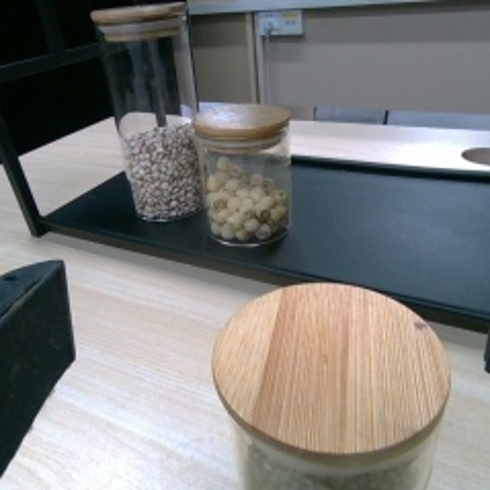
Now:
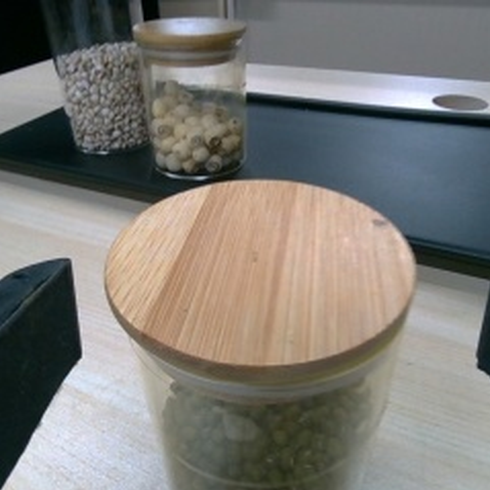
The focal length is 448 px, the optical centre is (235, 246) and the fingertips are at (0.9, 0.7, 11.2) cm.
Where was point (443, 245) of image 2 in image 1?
[476, 311]
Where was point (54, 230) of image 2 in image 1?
[125, 296]
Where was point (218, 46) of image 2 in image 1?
[267, 134]
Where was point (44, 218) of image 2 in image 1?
[115, 284]
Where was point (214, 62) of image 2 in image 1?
[263, 148]
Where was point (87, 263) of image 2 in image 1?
[158, 328]
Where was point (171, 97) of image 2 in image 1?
[223, 172]
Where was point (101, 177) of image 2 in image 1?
[165, 247]
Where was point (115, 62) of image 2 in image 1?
[174, 144]
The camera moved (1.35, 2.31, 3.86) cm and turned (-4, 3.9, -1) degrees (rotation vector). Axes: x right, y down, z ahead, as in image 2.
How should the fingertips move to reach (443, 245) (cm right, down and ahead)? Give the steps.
In image 1: (476, 311)
Lens distortion: small
With the camera's turn undone = (476, 311) rotated by (4, -3.9, 1) degrees = (435, 281)
Disparity in y = 281 - 245 = 36 px
Pixels from centre = 281 - 246 = 35 px
Depth = (focal length × move down - pixels from centre × move ahead) / disparity = (448 × 2.31 - 35 × 3.86) / 36 = (1034.88 - 135.1) / 36 = 899.78 / 36 = 25.0 cm
Right of the camera = (x - centre x) × depth / focal length = (443 - 235) × 25.0 / 448 = 11.6 cm
Down from the camera = (y - centre y) × depth / focal length = (245 - 246) × 25.0 / 448 = -0.1 cm
From the fingertips = (right, down, depth) - fingertips = (11.6, -0.1, 25.0) - (0.9, 0.7, 11.2) = (10.7, -0.8, 13.8) cm
If I closed now, would that point be between the fingertips? no
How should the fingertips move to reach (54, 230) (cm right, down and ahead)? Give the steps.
In image 1: (125, 296)
Lens distortion: small
With the camera's turn undone = (125, 296) rotated by (4, -3.9, 1) degrees = (92, 263)
Disparity in x = 92 - 54 = 38 px
Pixels from centre = 92 - 235 = -143 px
Depth = (focal length × move right - pixels from centre × move ahead) / disparity = (448 × 1.35 - (-143) × 3.86) / 38 = (604.8 - (-551.98)) / 38 = 1156.78 / 38 = 30.4 cm
Right of the camera = (x - centre x) × depth / focal length = (54 - 235) × 30.4 / 448 = -12.3 cm
Down from the camera = (y - centre y) × depth / focal length = (230 - 246) × 30.4 / 448 = -1.1 cm
From the fingertips = (right, down, depth) - fingertips = (-12.3, -1.1, 30.4) - (0.9, 0.7, 11.2) = (-13.2, -1.8, 19.2) cm
If I closed now, would that point be between the fingertips? no
